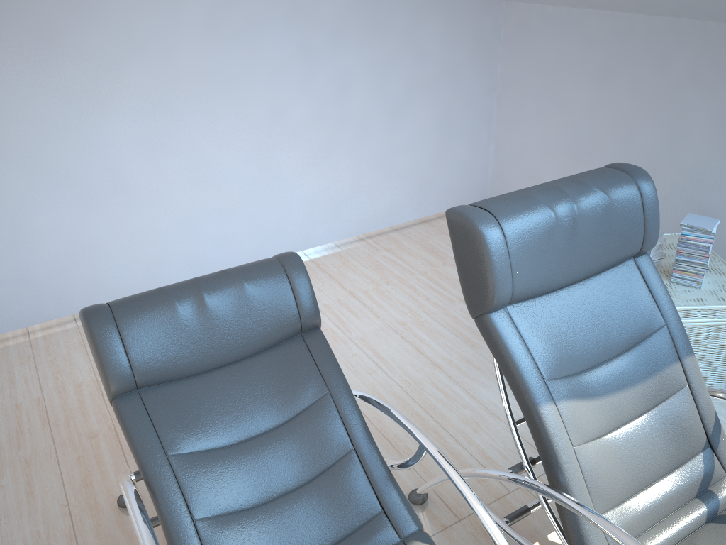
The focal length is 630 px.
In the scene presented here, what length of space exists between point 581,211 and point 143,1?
2.50 m

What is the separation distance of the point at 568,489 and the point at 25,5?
3.08 metres

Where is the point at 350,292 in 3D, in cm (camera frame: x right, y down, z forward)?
(-8, 12, 386)

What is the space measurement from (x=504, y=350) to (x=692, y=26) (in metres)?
2.48

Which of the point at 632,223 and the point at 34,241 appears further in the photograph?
the point at 34,241

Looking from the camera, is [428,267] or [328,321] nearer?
[328,321]

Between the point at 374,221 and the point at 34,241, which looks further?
the point at 374,221

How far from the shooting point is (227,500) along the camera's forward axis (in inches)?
71.6

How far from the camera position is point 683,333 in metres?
2.03

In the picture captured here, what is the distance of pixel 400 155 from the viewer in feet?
14.5

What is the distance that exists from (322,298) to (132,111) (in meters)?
1.48

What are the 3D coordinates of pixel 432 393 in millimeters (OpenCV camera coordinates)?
(330, 577, 3003)

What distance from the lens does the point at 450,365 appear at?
3189 millimetres

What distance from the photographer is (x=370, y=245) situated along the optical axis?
174 inches

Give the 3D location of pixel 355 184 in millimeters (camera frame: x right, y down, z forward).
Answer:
(-51, -604, 4305)

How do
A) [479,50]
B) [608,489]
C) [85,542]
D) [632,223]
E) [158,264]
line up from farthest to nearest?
1. [479,50]
2. [158,264]
3. [85,542]
4. [632,223]
5. [608,489]

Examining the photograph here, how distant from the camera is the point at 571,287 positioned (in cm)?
197

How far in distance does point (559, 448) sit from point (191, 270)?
2762 mm

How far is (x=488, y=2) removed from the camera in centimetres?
428

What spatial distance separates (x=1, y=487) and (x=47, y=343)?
3.49ft

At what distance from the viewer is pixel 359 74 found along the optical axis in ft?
13.1

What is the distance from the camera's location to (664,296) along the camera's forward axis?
205 cm

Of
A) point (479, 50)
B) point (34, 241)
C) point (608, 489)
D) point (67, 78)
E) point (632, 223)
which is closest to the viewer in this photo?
point (608, 489)
